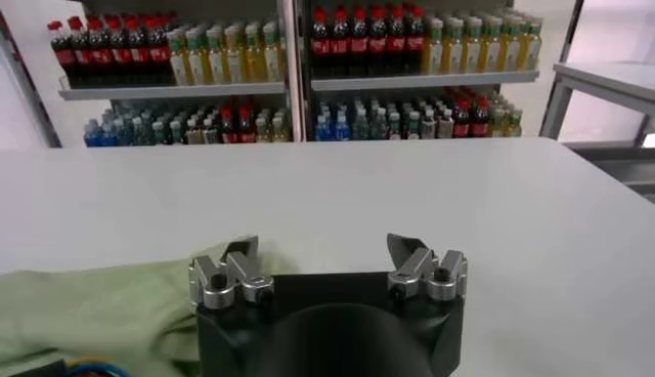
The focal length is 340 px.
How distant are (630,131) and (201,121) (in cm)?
251.4

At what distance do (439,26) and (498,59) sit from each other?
270 mm

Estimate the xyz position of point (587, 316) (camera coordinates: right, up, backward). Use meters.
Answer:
(0.199, -0.095, -0.260)

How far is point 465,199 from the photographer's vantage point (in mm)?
410

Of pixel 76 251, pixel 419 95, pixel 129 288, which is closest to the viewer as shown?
pixel 129 288

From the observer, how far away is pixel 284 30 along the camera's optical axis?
45.12 inches

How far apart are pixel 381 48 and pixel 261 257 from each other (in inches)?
45.33

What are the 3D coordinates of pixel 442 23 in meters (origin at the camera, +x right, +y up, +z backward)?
(0.415, 0.631, -1.257)

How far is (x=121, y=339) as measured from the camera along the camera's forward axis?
0.805 feet

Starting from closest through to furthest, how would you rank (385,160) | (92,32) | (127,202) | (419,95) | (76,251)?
(76,251)
(127,202)
(385,160)
(92,32)
(419,95)

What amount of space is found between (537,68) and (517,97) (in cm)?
33.0

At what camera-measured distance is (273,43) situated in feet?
4.181

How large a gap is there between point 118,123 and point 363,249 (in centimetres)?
143.7

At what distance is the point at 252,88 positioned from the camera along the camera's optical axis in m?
1.313

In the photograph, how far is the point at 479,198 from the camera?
1.349ft

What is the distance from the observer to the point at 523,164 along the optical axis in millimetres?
483

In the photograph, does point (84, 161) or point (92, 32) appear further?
point (92, 32)

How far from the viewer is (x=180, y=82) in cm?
132.8

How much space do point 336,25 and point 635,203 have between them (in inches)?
44.18

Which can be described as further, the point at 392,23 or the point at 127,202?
the point at 392,23

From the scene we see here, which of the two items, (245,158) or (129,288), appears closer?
(129,288)

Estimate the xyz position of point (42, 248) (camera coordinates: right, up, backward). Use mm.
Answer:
(-300, -58, -350)

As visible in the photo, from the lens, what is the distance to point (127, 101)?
1618 mm
